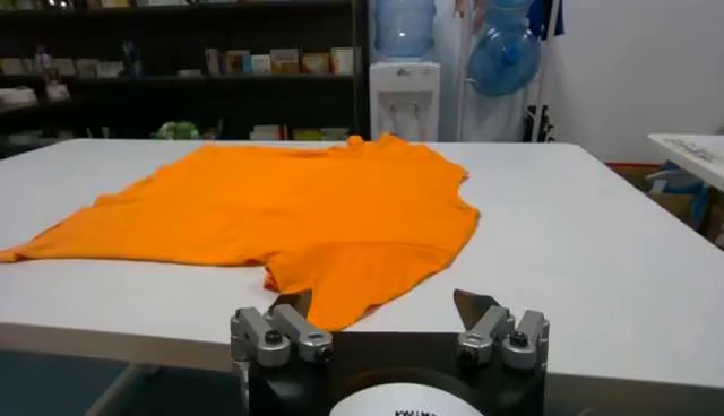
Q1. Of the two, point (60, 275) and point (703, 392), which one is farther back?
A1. Point (60, 275).

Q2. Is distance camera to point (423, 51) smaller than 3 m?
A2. Yes.

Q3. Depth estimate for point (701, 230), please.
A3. 1.64 m.

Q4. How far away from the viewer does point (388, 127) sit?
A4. 1.66 m.

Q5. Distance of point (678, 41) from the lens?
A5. 1.68 m.

